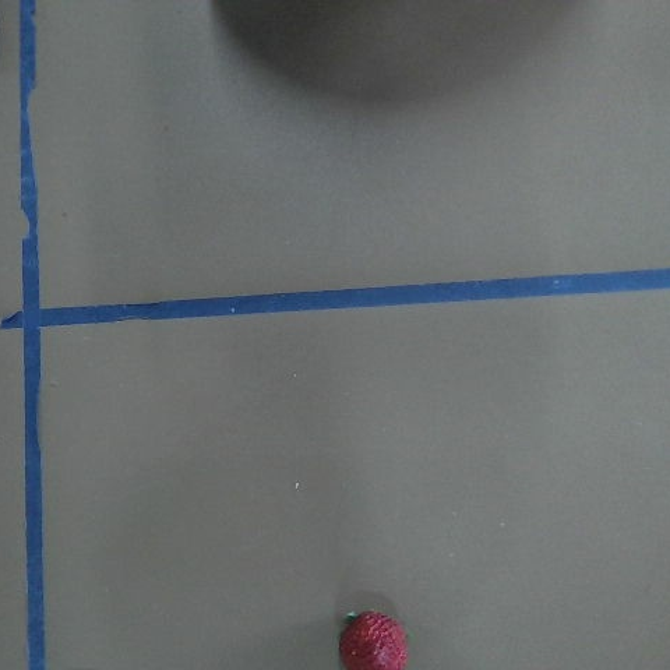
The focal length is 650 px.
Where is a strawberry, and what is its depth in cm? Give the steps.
Location: (371, 641)
Endpoints: (341, 640), (405, 640)
Size in pixels = 405 − 341 = 64 px
Actual size ≈ 3.0 cm
Depth = focal length × actual size / size in pixels = 650 × 3.0 / 64 = 30.5 cm
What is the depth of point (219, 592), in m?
0.337
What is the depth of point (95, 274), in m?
0.357
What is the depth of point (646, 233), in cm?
32.2
